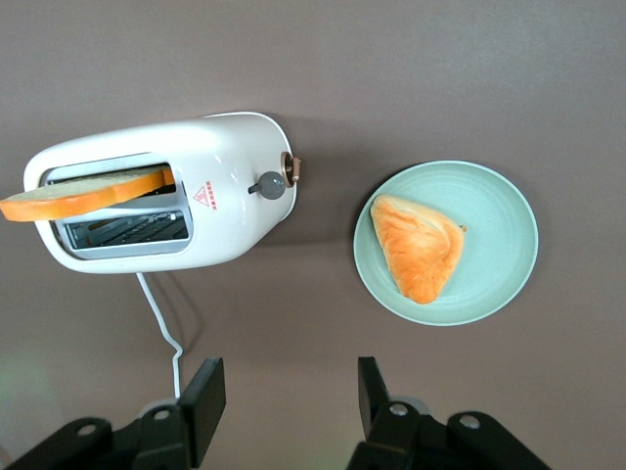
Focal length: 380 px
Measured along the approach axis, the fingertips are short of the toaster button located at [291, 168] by 27 centimetres.
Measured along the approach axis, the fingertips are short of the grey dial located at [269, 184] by 17 centimetres.
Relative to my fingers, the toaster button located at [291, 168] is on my left.
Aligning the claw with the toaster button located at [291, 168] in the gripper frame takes 2 centimetres left and 9 centimetres up.
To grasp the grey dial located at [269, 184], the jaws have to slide left.
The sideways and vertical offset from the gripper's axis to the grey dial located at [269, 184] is 3 centimetres left and 7 centimetres up.
